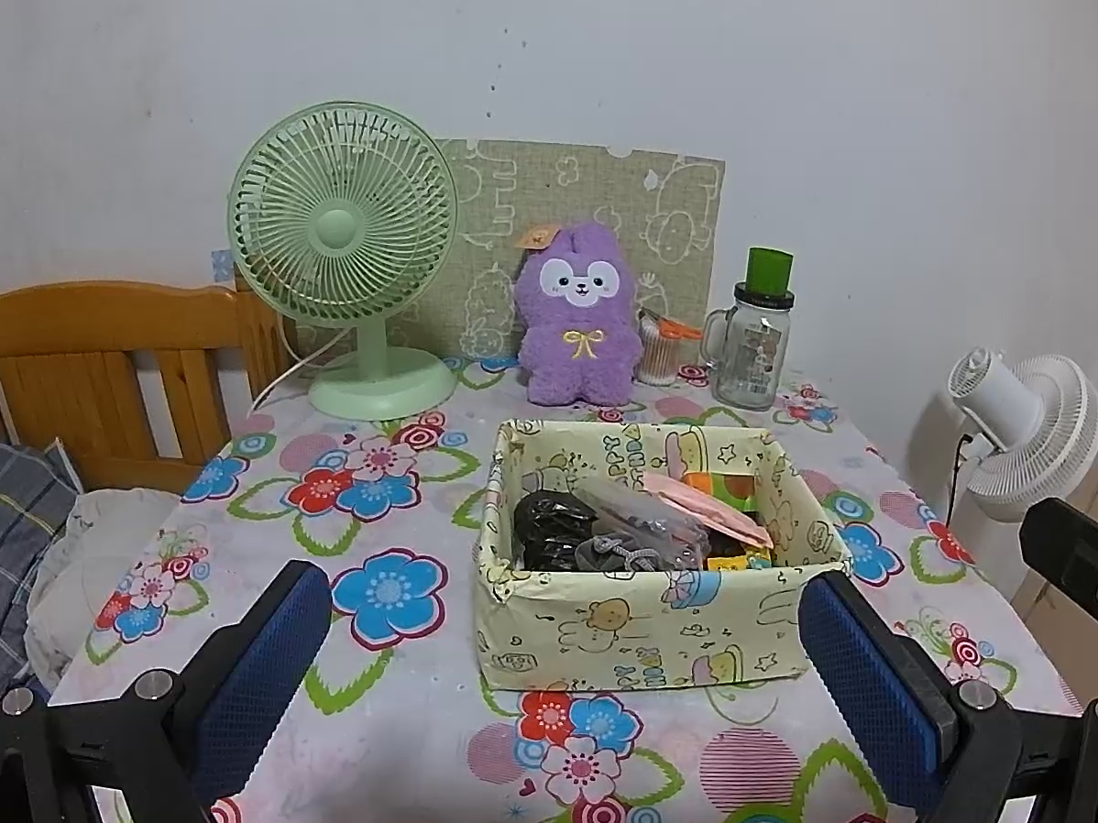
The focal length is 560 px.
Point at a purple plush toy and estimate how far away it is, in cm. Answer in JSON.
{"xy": [577, 320], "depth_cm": 61.5}
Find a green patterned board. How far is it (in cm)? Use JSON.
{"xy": [585, 196], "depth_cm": 67.2}
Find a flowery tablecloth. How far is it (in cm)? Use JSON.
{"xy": [392, 517], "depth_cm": 43.2}
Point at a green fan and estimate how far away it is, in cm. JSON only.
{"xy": [346, 242], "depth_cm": 44.9}
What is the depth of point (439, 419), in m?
0.58
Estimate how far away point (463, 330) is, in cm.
73.6
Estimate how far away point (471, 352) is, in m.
0.75
